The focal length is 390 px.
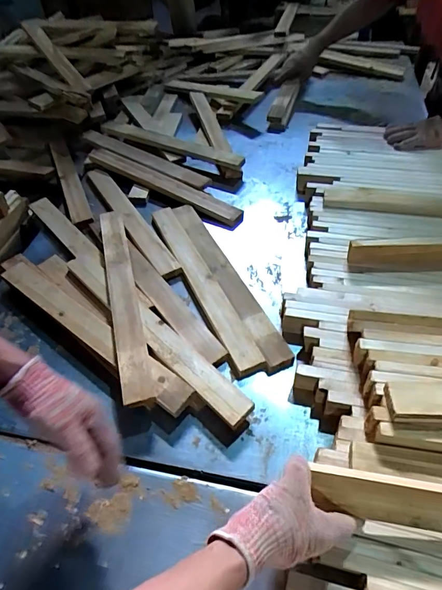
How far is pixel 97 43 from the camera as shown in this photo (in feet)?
4.584

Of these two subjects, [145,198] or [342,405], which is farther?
[145,198]

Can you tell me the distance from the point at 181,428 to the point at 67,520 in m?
0.193

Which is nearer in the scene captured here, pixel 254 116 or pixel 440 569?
pixel 440 569

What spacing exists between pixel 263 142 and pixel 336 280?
65.1 cm

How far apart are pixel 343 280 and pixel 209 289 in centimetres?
25.5

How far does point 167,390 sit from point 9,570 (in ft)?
0.970

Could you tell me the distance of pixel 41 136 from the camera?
123.4 centimetres

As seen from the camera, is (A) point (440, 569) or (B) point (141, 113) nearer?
(A) point (440, 569)

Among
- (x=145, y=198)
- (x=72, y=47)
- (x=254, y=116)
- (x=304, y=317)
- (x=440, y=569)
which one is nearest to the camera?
(x=440, y=569)

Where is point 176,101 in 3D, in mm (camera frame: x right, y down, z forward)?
(-160, -692, 1397)

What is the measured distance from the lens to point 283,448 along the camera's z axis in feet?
1.896

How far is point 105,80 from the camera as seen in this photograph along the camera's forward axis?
4.442ft

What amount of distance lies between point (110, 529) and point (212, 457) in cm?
16.3

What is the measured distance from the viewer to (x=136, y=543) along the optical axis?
1.671 ft

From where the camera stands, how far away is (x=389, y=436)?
50.2 centimetres

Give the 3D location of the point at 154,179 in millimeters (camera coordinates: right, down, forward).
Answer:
(-171, -299, 1011)

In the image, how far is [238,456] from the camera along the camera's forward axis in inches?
22.58

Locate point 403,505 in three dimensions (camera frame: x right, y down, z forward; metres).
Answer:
(0.207, 0.238, 0.442)

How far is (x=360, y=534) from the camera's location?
0.465 meters

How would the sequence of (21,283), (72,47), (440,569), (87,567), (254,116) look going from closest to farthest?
(440,569)
(87,567)
(21,283)
(254,116)
(72,47)

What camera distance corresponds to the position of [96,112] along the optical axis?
1.224m

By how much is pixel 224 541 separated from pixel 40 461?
0.349 metres
